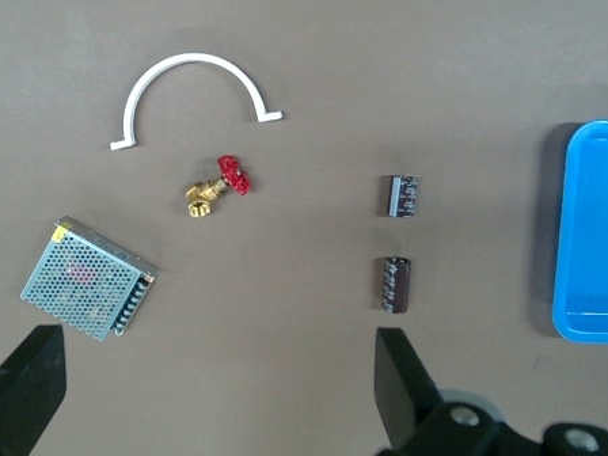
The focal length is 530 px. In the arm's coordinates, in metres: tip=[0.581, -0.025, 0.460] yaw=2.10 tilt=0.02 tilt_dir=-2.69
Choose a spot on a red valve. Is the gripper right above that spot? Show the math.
Red valve: pixel (235, 178)
Going straight down, the gripper lands at: (243, 188)
Offset right in the image ≈ -0.008 m
Offset up in the image ≈ 0.012 m
Image right, in the arm's axes = (cos(yaw), sin(yaw)) = (cos(2.10), sin(2.10)) = (-0.505, 0.863)
Image up, in the arm's axes = (-sin(yaw), cos(yaw)) = (-0.863, -0.505)
Move = offset right × image right + offset up × image up = -0.008 × (-0.505, 0.863) + 0.012 × (-0.863, -0.505) = (-0.006, -0.013) m
Target = tip + move = (0.581, -0.025) + (-0.006, -0.013) = (0.575, -0.038) m
Distance to move = √((-0.006)² + (-0.013)²) = 0.014 m
Lined up (within 0.02 m)? 0.014 < 0.02, so yes
